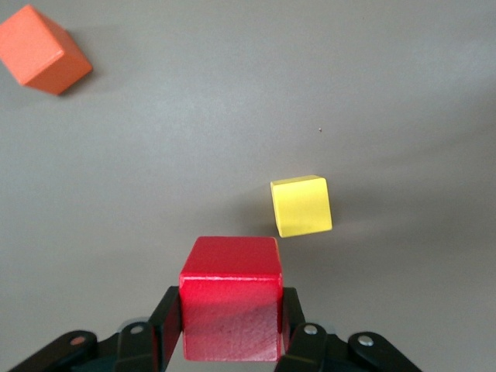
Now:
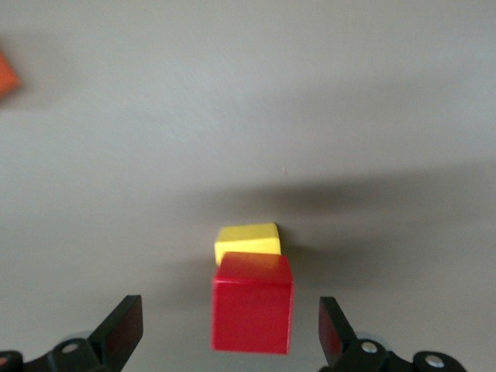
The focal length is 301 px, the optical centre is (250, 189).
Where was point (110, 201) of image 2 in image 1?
[171, 166]
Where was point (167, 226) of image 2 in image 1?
[222, 184]
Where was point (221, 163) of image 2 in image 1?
[265, 126]
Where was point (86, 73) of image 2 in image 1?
[147, 56]
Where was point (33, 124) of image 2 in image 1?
[103, 103]
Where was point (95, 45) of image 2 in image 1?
[154, 32]
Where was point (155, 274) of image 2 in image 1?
[212, 228]
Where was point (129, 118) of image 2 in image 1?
[185, 92]
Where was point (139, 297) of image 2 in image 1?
on the gripper
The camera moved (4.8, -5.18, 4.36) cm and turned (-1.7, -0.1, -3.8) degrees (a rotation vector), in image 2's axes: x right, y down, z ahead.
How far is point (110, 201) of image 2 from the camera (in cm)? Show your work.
In image 1: (171, 166)
Lens distortion: small
With the camera's turn undone = (171, 166) rotated by (1.7, 0.1, 3.8) degrees = (173, 152)
Parallax in x = 173 - 110 = 63 px
Pixels from centre = 173 - 250 = -77 px
Depth = (focal length * move right - pixels from centre * move ahead) / parallax = (301 * 4.8 - (-77) * 4.36) / 63 = (1444.8 - (-335.72)) / 63 = 1780.52 / 63 = 28.3 cm
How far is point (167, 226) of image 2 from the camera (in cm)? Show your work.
In image 1: (222, 184)
Lens distortion: small
With the camera's turn undone = (222, 184) rotated by (1.7, 0.1, 3.8) degrees = (223, 173)
Parallax in x = 223 - 167 = 56 px
Pixels from centre = 223 - 250 = -27 px
Depth = (focal length * move right - pixels from centre * move ahead) / parallax = (301 * 4.8 - (-27) * 4.36) / 56 = (1444.8 - (-117.72)) / 56 = 1562.52 / 56 = 27.9 cm
